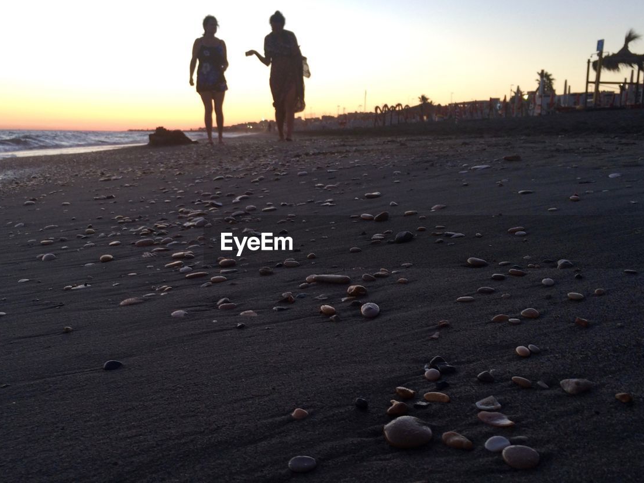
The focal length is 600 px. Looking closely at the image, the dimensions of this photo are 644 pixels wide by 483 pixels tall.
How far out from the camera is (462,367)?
5.95ft

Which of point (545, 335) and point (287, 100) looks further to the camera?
point (287, 100)

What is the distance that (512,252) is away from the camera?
3092mm

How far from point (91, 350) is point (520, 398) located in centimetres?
152

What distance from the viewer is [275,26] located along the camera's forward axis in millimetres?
12498

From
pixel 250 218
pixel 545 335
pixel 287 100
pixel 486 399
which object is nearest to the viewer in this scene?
pixel 486 399

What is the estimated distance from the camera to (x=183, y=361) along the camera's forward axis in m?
2.05

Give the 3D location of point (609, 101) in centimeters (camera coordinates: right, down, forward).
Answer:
(1717, -838, 3596)

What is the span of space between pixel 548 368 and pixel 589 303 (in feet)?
2.04

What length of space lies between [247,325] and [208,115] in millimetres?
11512

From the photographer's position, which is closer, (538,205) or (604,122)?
(538,205)

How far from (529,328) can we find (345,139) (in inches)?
574

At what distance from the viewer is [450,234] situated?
355 cm

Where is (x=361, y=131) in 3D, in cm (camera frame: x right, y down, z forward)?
(164, -462, 2510)

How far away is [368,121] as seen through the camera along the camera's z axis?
190ft

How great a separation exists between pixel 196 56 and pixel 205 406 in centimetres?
1194

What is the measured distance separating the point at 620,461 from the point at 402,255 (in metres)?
2.05

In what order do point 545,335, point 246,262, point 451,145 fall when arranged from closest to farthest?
1. point 545,335
2. point 246,262
3. point 451,145

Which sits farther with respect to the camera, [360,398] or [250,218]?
[250,218]

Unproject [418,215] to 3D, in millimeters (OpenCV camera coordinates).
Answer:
(670, -181, 4159)

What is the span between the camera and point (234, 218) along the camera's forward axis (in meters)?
4.69

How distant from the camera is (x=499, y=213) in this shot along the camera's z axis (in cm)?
396

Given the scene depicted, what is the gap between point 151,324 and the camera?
2479 mm
